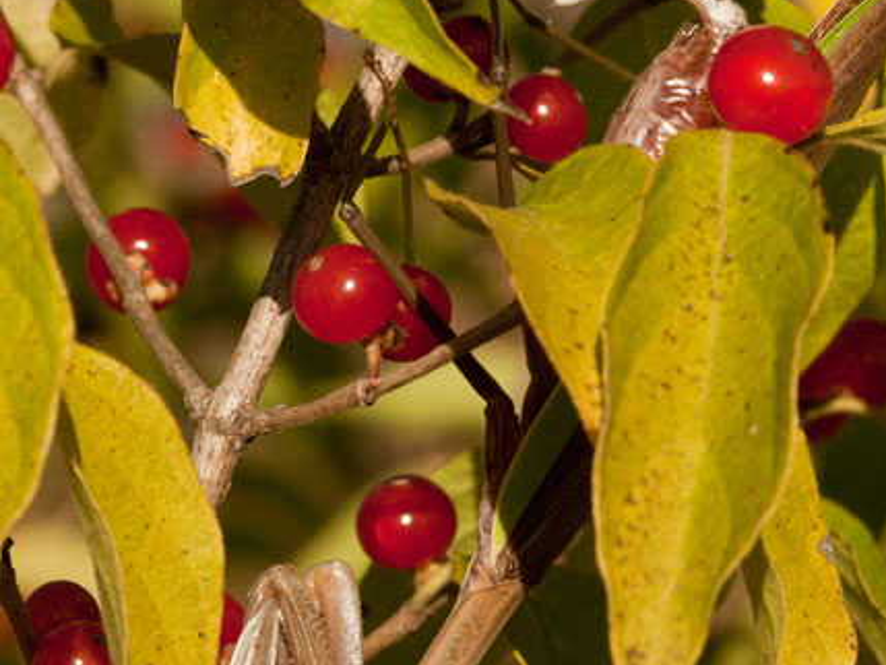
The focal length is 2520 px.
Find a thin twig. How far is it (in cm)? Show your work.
Pixel: (106, 240)
Edges: (15, 62), (201, 414)
Apparent span = √((201 − 15)² + (414 − 62)²) = 398 px
True span ≈ 2.8 cm
Depth = focal length × true span / apparent span = 2520 × 2.8 / 398 = 17.7 cm
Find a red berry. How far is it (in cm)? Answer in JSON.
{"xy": [771, 83], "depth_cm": 15.5}
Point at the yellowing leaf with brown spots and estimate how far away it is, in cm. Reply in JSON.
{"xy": [694, 403], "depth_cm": 14.4}
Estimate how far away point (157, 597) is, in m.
0.16
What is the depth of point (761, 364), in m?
0.15
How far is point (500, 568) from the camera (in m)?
0.17
